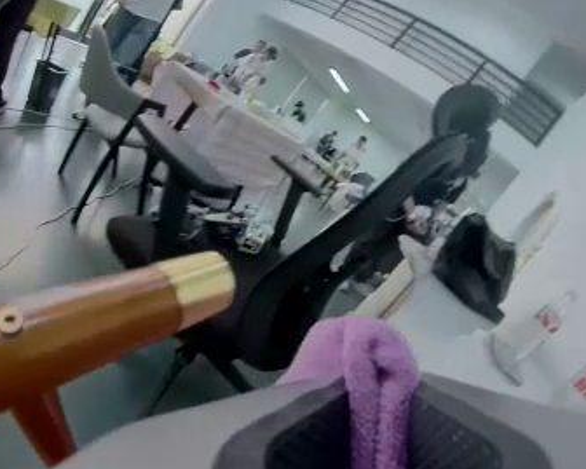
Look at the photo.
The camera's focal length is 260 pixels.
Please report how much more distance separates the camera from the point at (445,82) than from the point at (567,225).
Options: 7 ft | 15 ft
7 ft
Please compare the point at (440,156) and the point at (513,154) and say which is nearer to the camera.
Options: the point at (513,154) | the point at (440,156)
the point at (440,156)
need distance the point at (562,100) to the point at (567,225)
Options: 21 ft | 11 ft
11 ft
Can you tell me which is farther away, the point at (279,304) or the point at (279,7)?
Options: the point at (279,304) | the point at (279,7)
the point at (279,7)
